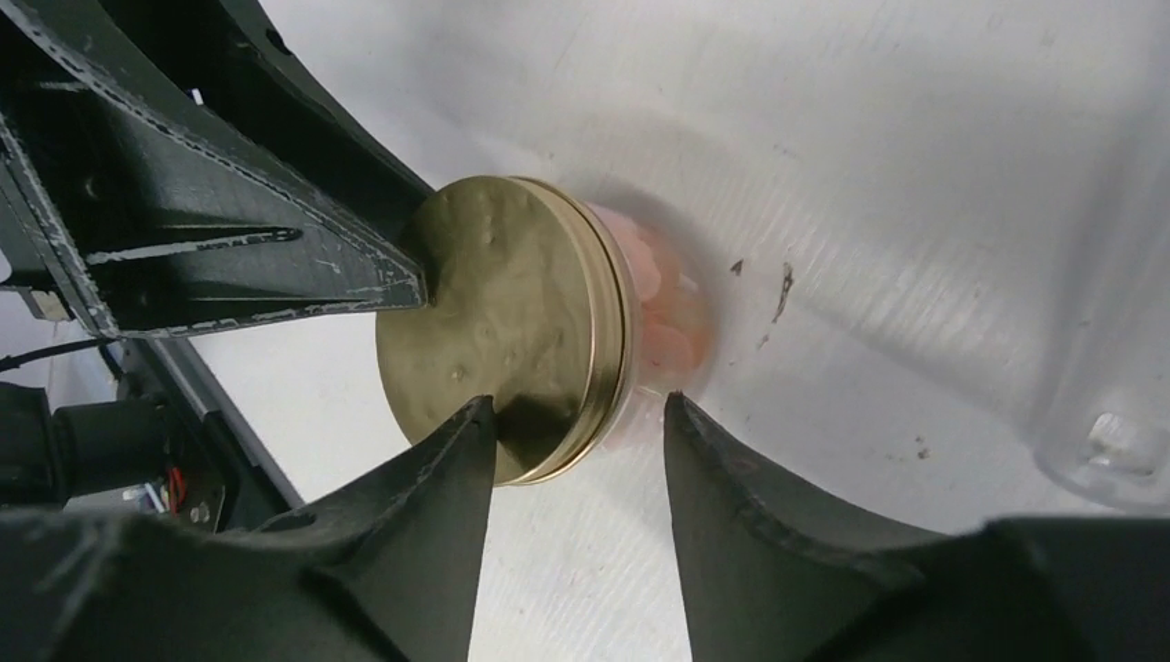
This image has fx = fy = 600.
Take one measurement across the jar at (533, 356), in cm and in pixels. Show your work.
Physical span ≈ 6.5 cm
Endpoints: (499, 441), (595, 206)
Apparent span = √((595 - 499)² + (441 - 206)²) = 254 px
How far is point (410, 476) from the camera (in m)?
0.092
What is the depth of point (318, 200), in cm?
14.9
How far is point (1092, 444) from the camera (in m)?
0.133
